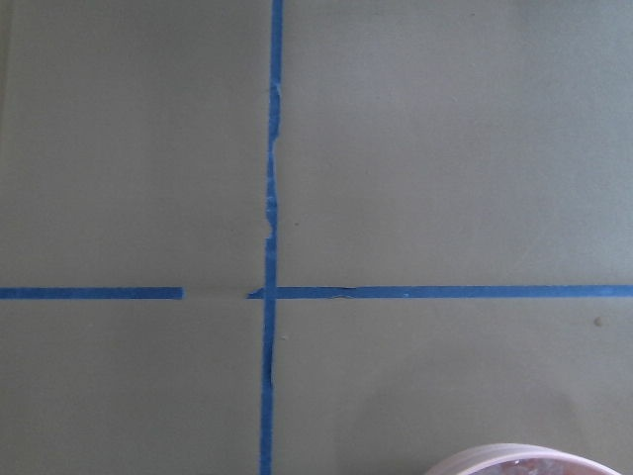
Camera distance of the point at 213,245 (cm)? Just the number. 38.3
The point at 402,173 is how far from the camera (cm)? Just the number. 39.0
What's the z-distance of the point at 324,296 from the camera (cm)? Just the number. 37.9
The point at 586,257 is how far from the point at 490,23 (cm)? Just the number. 22.0
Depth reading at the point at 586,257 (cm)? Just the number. 38.5
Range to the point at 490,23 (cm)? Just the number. 40.4
